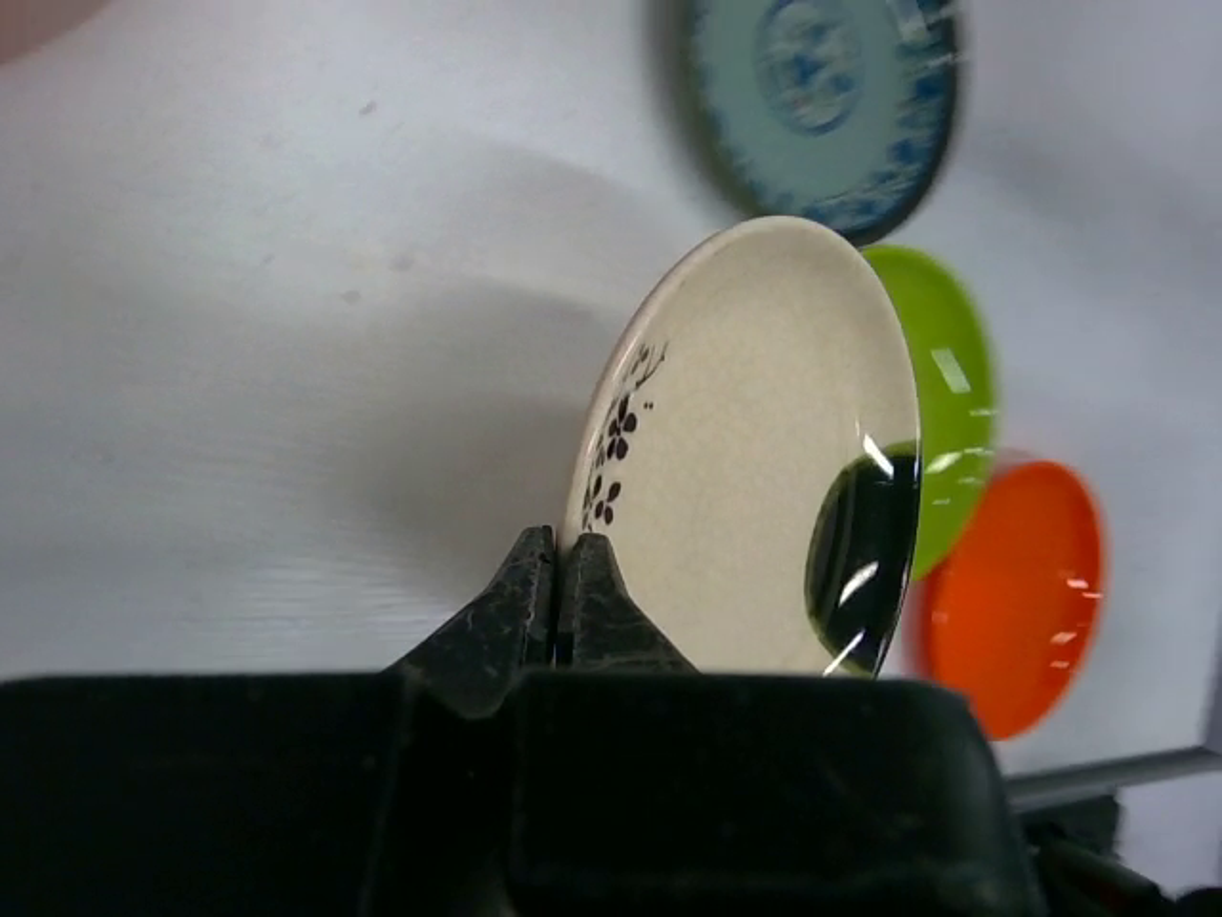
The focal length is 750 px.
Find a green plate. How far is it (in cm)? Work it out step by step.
Pixel: (959, 409)
Opposite edges: (920, 251), (963, 529)
Span in pixels = √((963 − 920)² + (529 − 251)²) = 281 px
Real span ≈ 13.3 cm
Depth = focal length × real span ÷ span in pixels = 750 × 13.3 ÷ 281 = 35.5 cm
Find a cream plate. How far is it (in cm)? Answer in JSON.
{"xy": [764, 461], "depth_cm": 19.7}
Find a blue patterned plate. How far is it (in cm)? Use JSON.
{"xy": [821, 86], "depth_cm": 31.2}
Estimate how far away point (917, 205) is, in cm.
33.0
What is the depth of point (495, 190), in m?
0.251
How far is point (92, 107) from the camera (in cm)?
19.4
